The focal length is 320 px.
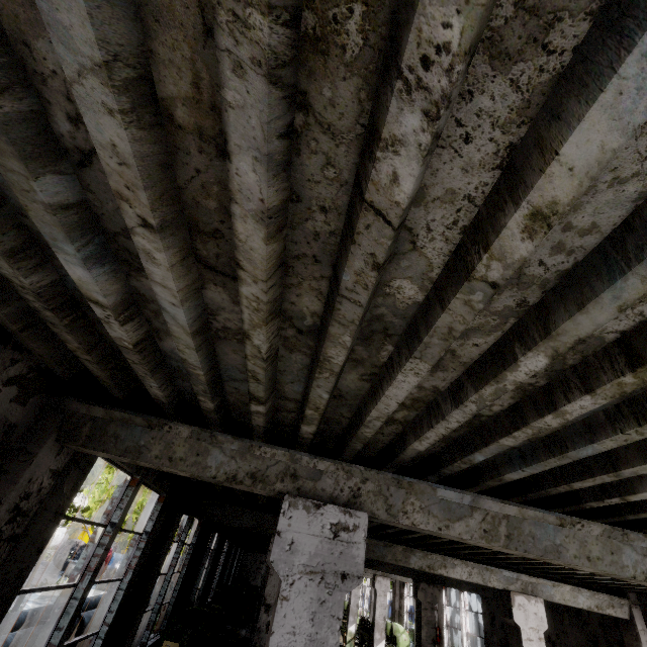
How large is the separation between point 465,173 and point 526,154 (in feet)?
0.65

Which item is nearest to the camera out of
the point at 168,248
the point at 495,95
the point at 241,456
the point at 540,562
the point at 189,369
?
the point at 495,95

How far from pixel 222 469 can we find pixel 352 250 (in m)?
2.82

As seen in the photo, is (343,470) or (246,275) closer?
(246,275)

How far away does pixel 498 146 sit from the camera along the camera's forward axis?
113 centimetres

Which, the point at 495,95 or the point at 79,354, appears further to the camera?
the point at 79,354

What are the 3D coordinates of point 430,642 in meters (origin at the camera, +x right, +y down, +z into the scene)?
(3.86, 11.53, 11.70)

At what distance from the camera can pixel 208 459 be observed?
3.27 m

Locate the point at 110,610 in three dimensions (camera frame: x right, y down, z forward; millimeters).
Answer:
(-4086, 5503, 6211)

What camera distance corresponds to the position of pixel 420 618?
12.1 metres

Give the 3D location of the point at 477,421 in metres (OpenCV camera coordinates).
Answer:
(1.33, 0.84, 2.79)

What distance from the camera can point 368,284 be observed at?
154cm

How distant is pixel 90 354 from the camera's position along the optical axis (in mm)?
2818

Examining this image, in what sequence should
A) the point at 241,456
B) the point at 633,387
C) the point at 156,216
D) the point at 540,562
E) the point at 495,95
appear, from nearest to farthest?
the point at 495,95
the point at 156,216
the point at 633,387
the point at 241,456
the point at 540,562

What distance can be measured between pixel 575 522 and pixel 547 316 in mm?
3083

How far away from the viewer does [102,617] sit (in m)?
6.11

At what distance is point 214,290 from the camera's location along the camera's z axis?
205 cm

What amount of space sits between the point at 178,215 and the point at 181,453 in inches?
102

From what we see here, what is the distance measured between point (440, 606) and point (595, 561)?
18.6 metres

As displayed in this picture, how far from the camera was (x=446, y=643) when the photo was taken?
51.6ft

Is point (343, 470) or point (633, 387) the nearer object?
point (633, 387)

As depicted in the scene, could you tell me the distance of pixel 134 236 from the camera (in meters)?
1.57

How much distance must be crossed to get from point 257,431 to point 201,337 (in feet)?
5.45
